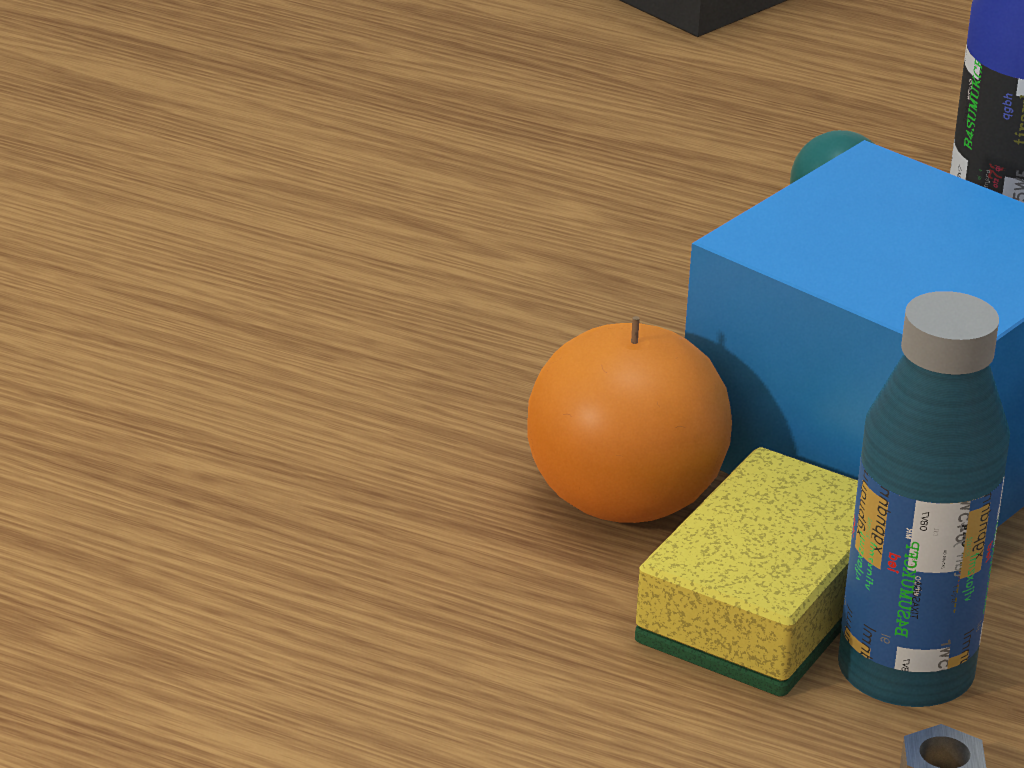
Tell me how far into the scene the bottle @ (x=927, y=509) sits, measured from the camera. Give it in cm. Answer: 99.0
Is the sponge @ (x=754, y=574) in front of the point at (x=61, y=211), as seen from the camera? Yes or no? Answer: Yes
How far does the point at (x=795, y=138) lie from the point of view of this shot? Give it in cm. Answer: 137.9
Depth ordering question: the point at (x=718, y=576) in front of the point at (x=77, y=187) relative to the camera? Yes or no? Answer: Yes
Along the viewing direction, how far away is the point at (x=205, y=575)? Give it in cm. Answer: 108.2
